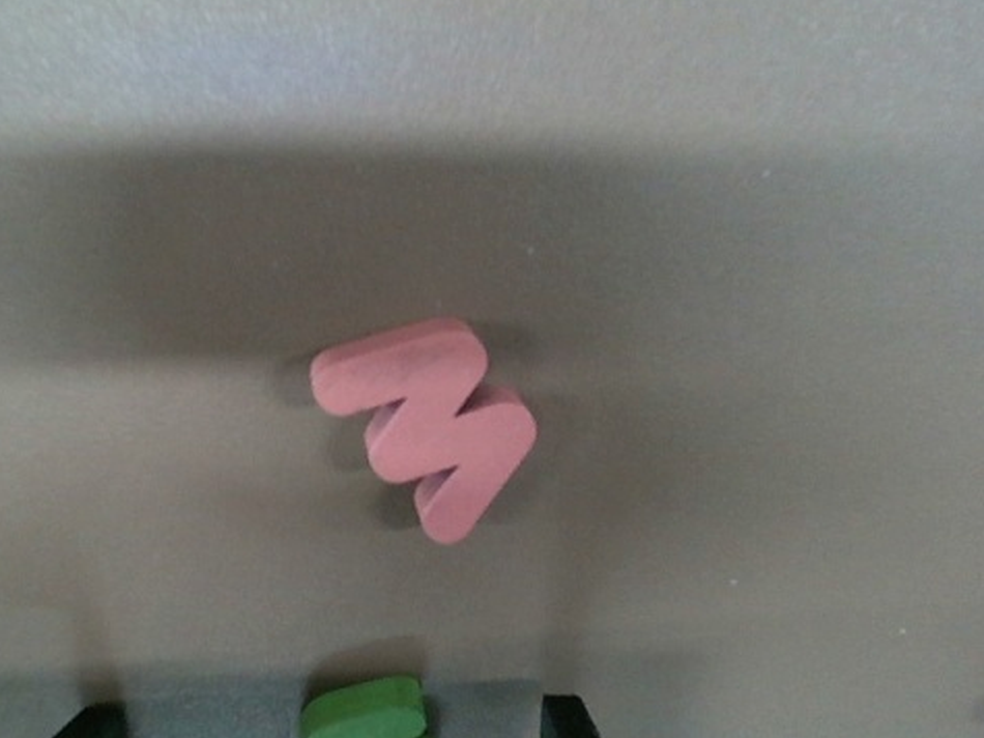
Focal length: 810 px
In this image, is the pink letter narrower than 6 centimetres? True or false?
True.
